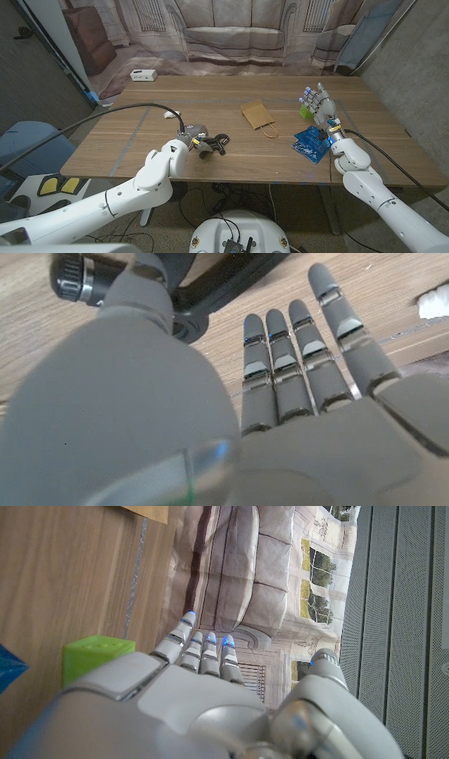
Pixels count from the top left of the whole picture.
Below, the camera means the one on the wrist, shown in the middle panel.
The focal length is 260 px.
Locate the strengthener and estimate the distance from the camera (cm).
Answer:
(251, 258), 14.9 cm

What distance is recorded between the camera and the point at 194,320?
0.627 feet

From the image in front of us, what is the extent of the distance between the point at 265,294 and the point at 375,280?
11.0 cm

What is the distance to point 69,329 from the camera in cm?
22.2

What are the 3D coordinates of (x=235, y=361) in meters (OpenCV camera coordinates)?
(0.015, -0.022, 0.339)

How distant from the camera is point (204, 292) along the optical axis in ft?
0.563

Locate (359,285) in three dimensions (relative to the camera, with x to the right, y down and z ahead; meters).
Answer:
(0.129, -0.083, 0.224)

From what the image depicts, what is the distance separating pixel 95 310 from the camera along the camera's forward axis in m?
0.203

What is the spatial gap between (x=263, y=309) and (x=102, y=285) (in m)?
0.131

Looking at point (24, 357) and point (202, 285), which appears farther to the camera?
point (24, 357)

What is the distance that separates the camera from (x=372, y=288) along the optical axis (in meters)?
0.231

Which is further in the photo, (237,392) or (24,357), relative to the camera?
(237,392)

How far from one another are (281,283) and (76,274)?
13.5 cm

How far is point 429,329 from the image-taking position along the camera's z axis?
0.378m

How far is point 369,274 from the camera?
20.8cm

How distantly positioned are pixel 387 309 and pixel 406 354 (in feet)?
0.927

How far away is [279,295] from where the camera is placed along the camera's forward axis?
21.9 cm

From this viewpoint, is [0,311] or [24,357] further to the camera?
[24,357]
